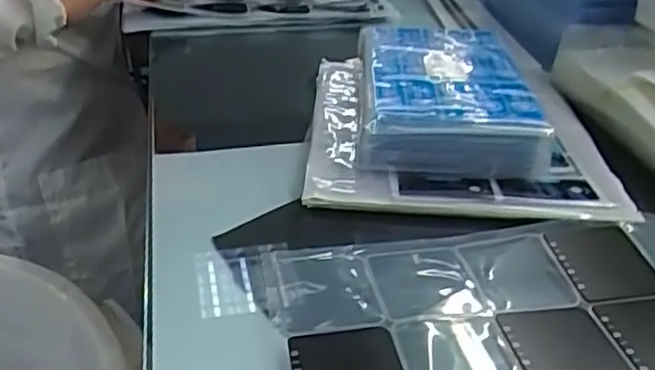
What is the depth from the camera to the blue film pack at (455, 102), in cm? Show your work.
Opposite edges: (358, 128), (553, 128)
True size across the line of sight ≈ 14.7 cm
Size in pixels = 553 - 358 = 195 px
Focal length ≈ 670 px
Distance from the camera = focal length * true size / size in pixels = 670 * 14.7 / 195 = 50.5 cm
